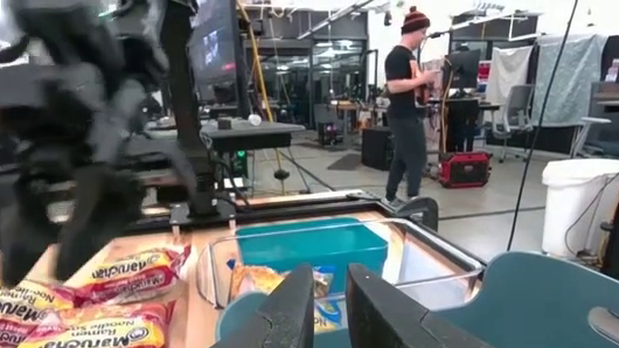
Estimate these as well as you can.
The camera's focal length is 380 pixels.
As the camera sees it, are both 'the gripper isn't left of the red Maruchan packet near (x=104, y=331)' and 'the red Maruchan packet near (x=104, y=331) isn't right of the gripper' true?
yes
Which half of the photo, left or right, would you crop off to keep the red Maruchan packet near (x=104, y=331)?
right
